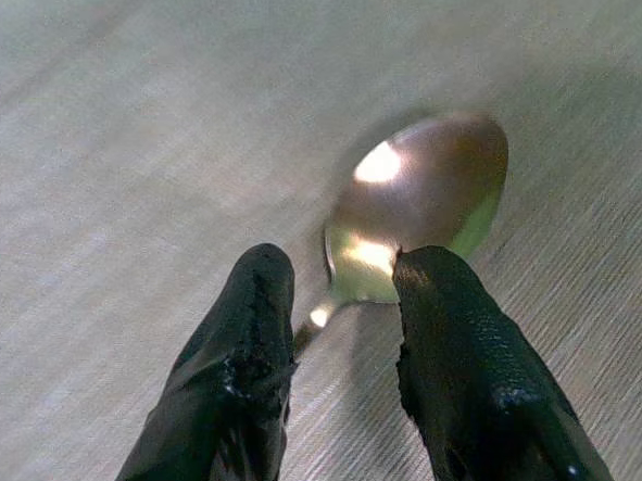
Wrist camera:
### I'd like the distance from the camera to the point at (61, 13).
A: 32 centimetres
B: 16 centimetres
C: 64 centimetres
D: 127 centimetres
B

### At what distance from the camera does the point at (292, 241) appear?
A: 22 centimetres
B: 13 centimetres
B

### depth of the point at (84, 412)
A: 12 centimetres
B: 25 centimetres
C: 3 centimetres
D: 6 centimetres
A

